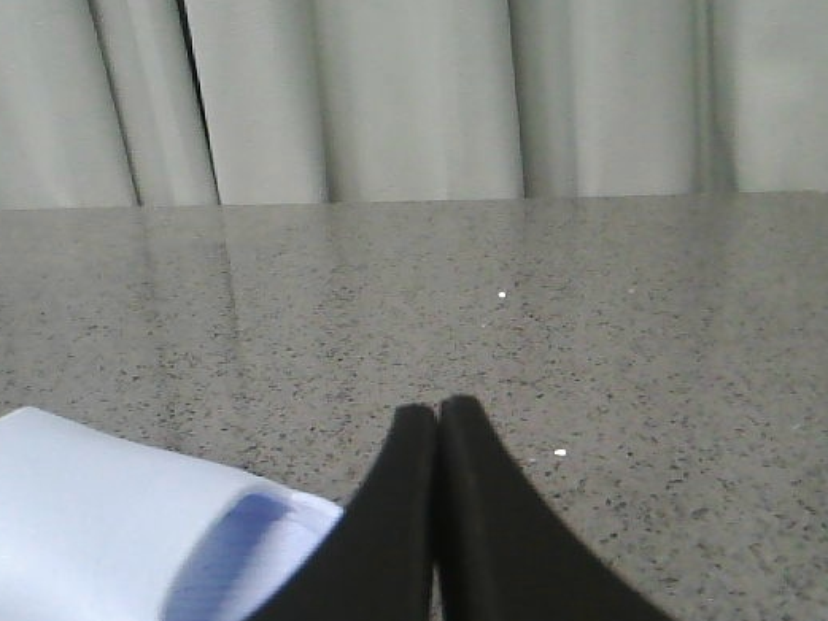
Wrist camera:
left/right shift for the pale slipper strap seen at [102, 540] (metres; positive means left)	0.08
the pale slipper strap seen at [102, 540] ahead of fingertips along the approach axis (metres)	0.06
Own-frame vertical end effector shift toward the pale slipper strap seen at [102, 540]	down
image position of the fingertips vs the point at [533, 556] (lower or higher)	higher
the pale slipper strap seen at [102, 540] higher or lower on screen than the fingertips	lower
